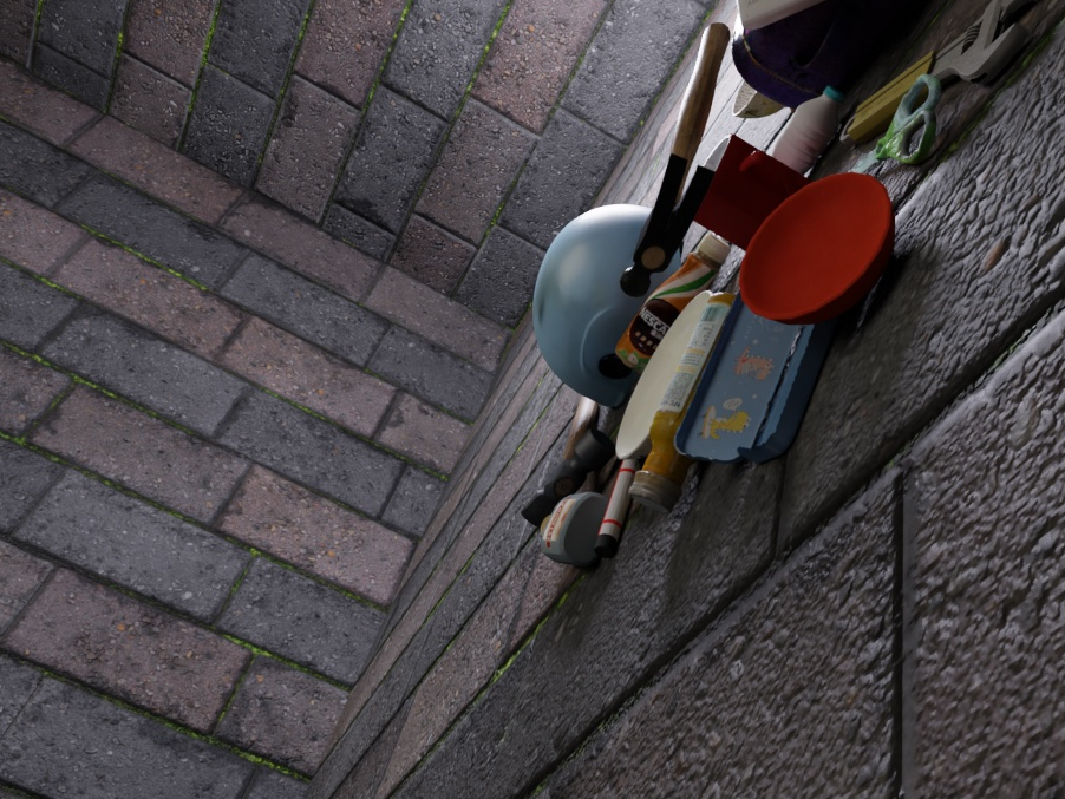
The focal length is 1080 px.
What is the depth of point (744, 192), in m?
0.927
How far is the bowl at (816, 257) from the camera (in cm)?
74.4
